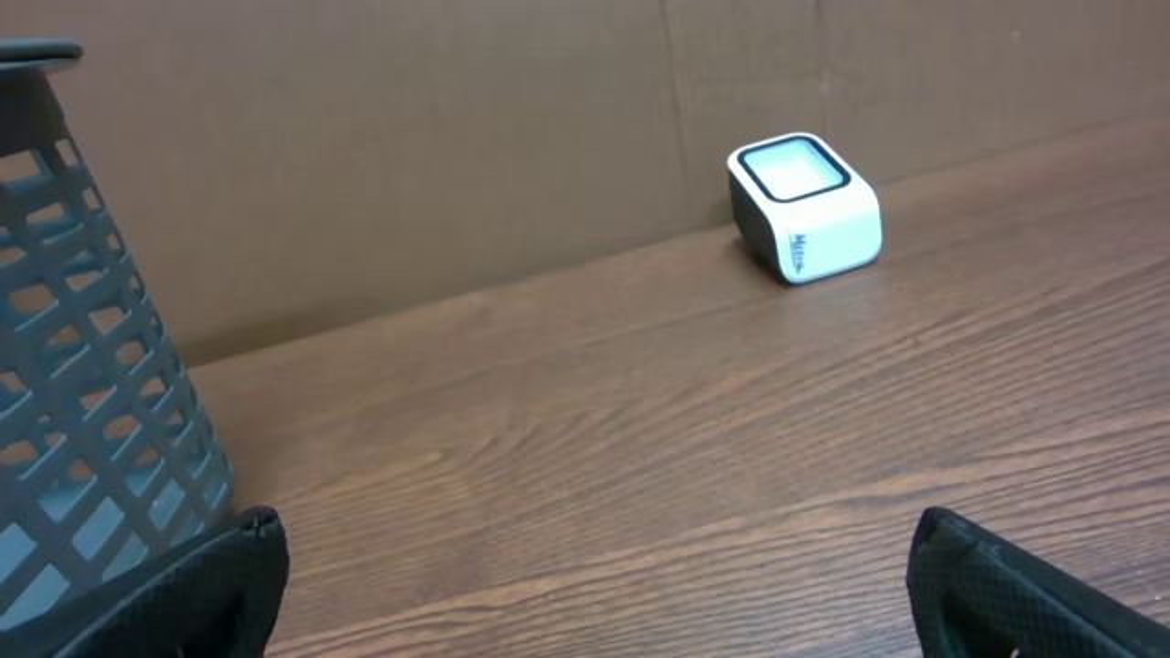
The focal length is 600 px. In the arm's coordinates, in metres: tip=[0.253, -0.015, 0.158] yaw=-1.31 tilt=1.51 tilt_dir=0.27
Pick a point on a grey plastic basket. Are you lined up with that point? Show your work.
Grey plastic basket: at (116, 468)
Where the gripper would land, going straight down: below the picture
Offset right in the picture ≈ -0.233 m
Offset up in the picture ≈ 0.136 m
Picture right, in the arm's axes = (cos(yaw), sin(yaw)) = (cos(-1.31), sin(-1.31)) = (0.258, -0.966)
Picture up, in the arm's axes = (-sin(yaw), cos(yaw)) = (0.966, 0.258)
Move = offset right · picture right + offset up · picture up = -0.233 · (0.258, -0.966) + 0.136 · (0.966, 0.258) = (0.071, 0.260) m
Goal = tip + move = (0.253, -0.015) + (0.071, 0.260) = (0.324, 0.245) m
Length of the move = √(0.071² + 0.260²) = 0.270 m
Lined up (within 0.02 m)? 0.270 ≥ 0.02, so no
